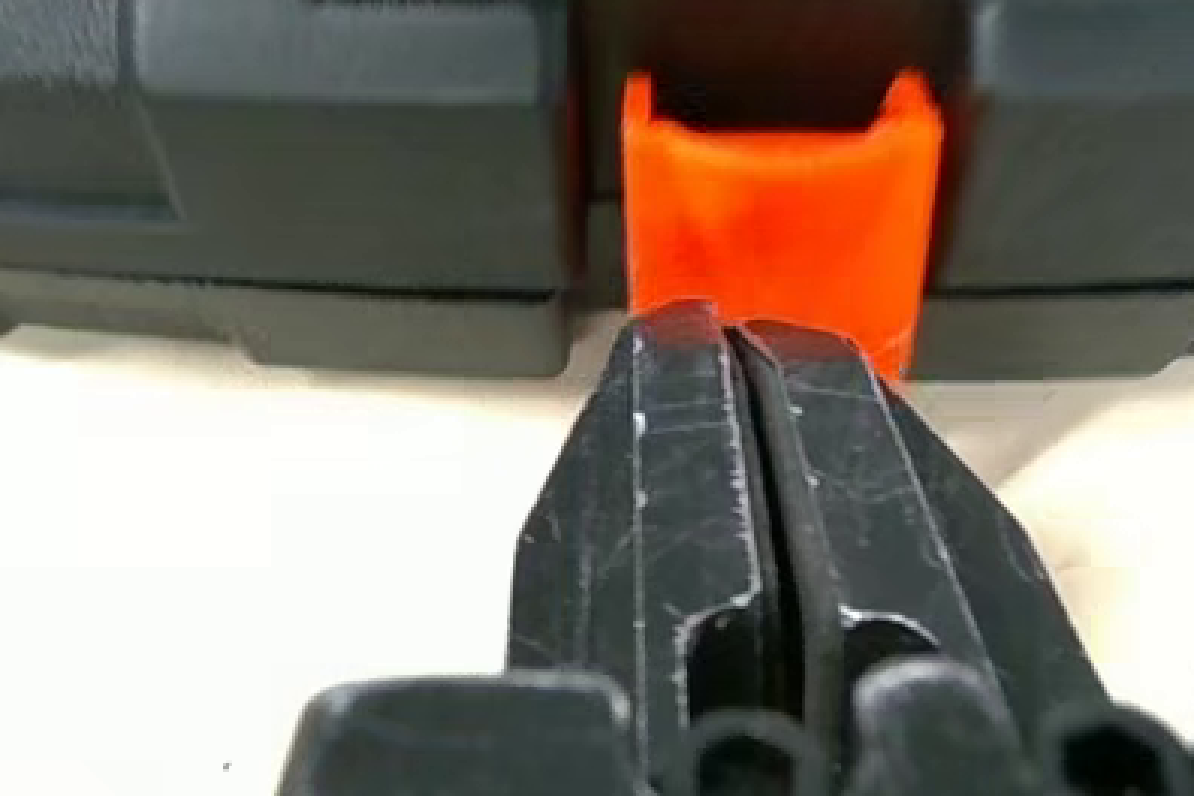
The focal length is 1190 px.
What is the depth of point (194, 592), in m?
0.145
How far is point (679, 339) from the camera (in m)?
0.095
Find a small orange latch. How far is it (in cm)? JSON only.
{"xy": [779, 221], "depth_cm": 9.7}
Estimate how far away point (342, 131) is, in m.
0.105
